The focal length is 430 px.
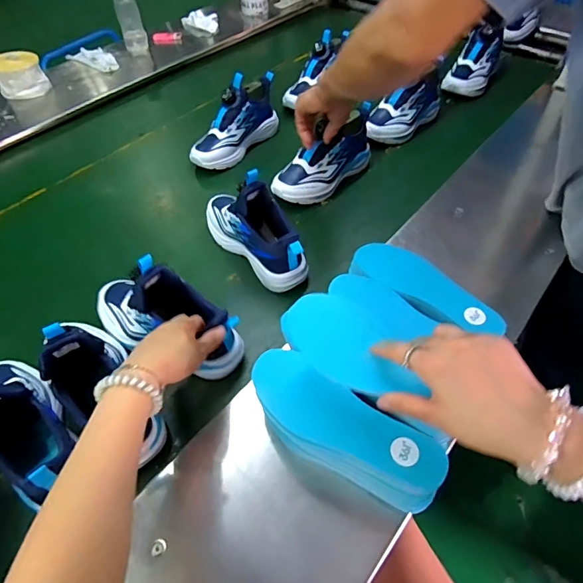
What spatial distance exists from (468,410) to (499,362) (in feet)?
0.137

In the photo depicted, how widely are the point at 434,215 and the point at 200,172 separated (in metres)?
0.465

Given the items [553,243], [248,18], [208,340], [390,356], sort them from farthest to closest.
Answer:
[248,18], [553,243], [208,340], [390,356]

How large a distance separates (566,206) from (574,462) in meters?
0.461

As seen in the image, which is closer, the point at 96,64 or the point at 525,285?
the point at 525,285

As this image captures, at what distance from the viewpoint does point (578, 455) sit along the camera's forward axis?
28.1cm

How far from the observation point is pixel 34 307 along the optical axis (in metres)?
0.746

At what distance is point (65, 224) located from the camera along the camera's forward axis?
82.9cm

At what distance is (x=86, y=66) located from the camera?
3.625 feet

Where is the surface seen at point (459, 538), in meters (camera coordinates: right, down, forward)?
(0.417, 0.611, 1.058)

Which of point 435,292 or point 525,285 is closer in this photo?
point 435,292

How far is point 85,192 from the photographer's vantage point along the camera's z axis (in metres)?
0.857

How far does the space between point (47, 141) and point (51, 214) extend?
0.209 metres

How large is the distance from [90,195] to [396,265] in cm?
62.9

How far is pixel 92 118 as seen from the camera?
38.92 inches

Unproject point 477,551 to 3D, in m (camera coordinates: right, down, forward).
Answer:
(0.455, 0.638, 1.048)

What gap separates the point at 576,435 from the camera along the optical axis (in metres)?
0.284

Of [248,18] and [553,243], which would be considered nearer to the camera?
[553,243]

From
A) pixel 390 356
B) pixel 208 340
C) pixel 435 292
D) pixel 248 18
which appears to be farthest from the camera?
pixel 248 18

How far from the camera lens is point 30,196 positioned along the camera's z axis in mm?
829

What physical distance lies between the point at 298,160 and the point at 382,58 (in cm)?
36.8

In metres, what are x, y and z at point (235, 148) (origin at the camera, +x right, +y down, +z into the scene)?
(-0.113, -0.288, 0.860)

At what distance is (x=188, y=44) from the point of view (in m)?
1.211
